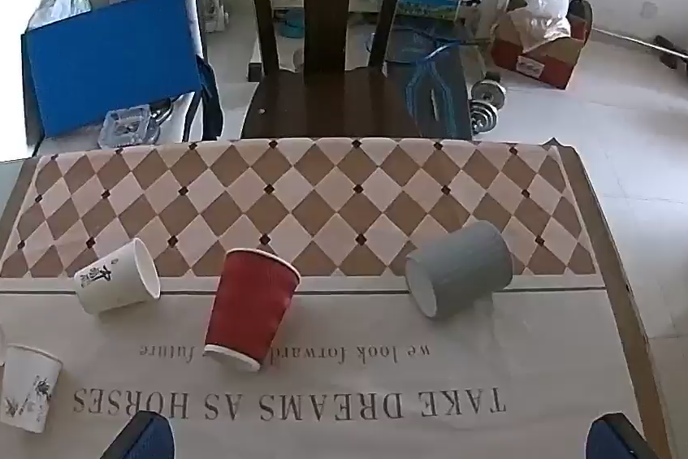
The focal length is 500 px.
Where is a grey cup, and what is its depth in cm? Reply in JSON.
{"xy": [458, 269], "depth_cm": 53.1}
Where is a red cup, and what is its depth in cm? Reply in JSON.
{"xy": [251, 307], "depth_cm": 49.5}
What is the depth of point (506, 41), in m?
2.002
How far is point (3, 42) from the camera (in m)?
0.838
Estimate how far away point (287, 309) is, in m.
0.572
